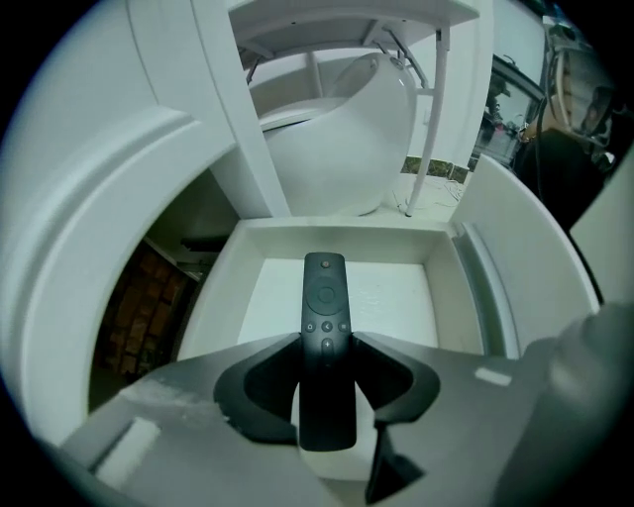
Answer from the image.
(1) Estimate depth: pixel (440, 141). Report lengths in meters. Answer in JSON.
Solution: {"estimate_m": 0.623}
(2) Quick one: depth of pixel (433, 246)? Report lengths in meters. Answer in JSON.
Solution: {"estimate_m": 0.135}
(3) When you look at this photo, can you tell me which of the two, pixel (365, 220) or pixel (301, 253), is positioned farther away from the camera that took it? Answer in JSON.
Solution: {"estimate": "pixel (301, 253)"}
